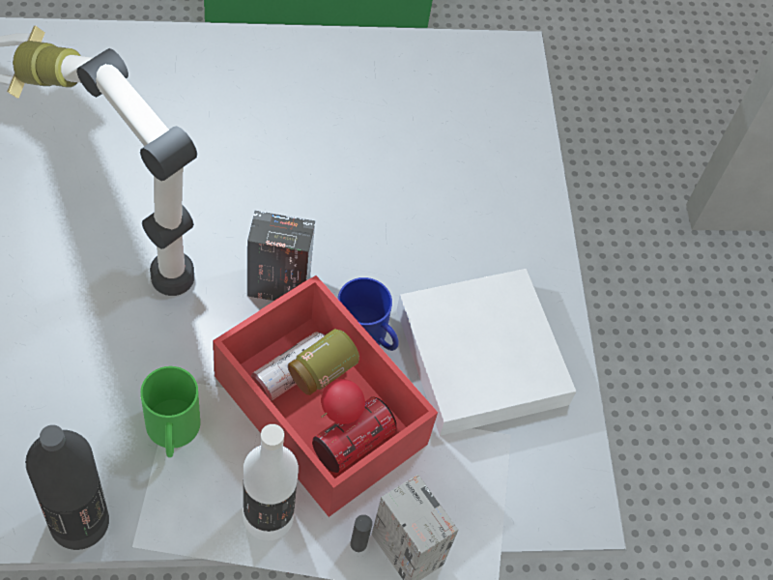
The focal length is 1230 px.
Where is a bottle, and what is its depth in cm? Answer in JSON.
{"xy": [68, 487], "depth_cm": 161.4}
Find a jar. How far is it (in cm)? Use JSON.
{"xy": [324, 362], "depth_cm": 185.0}
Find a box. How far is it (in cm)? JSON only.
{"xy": [414, 530], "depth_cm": 171.5}
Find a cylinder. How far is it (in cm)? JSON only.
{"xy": [360, 533], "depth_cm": 178.1}
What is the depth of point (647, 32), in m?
3.686
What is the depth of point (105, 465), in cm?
188.2
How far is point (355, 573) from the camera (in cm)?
183.3
